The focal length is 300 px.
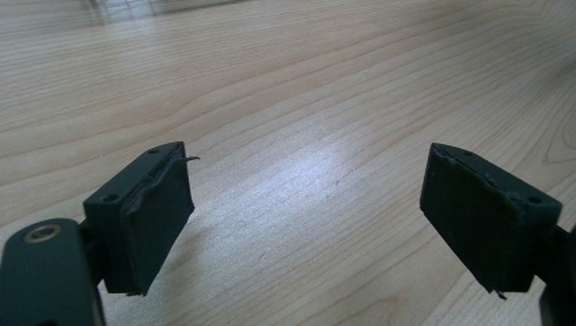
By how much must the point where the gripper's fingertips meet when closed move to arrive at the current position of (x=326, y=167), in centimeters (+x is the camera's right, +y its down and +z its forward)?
(1.0, 0.0, 3.7)

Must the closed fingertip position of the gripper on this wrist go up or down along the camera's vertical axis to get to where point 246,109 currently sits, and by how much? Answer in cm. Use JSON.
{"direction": "up", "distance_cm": 3.0}

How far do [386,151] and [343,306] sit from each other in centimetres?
8.4

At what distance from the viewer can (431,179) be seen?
0.313 ft

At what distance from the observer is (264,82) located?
0.17 meters

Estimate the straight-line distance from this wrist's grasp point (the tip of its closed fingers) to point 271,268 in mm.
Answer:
44

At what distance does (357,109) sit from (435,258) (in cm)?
8.9

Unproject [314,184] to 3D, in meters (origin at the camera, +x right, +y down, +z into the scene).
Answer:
(0.013, 0.010, 0.142)

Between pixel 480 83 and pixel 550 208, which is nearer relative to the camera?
pixel 550 208

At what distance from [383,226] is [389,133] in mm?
57

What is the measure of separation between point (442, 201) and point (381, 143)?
76mm

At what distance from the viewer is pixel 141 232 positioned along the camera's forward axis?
0.234ft

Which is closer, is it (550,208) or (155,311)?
(550,208)

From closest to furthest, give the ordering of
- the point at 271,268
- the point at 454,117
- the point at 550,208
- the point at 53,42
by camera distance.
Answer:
the point at 550,208 → the point at 271,268 → the point at 53,42 → the point at 454,117

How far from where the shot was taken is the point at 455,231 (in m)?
0.09

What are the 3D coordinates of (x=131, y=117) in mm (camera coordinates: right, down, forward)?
(-75, -22, 140)

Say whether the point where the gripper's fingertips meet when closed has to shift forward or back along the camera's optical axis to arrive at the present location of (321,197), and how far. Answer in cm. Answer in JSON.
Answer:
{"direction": "forward", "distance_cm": 2.8}

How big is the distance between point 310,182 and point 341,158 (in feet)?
0.08

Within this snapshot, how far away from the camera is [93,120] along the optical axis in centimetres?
13.5

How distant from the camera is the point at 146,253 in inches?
2.90

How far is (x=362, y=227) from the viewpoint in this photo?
13.6 cm

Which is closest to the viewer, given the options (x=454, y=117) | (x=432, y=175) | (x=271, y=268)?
(x=432, y=175)

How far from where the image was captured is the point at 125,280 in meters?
0.07

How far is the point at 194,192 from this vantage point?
12.8 centimetres

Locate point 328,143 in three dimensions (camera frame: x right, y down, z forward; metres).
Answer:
(0.021, -0.011, 0.156)

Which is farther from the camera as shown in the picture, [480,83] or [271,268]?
[480,83]
